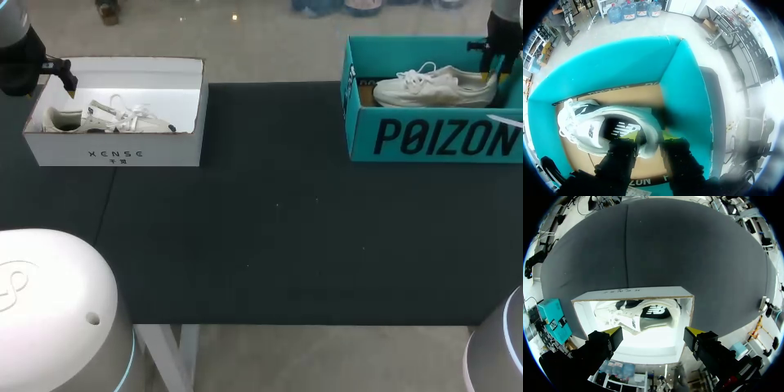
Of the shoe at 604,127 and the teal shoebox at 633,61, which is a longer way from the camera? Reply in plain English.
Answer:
the shoe
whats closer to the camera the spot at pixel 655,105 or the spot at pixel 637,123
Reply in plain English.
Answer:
The spot at pixel 637,123 sits closer.
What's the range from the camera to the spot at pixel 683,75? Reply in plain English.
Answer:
It's roughly 9.7 cm from the lens.
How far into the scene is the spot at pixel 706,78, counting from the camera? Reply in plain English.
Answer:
The depth is 25.1 cm.
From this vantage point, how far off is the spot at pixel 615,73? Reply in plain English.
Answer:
The depth is 12.6 cm.
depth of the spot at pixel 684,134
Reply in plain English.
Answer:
That's 12.1 cm.
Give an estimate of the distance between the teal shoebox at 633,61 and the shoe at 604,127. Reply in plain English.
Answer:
Best guess: 13.6 cm.
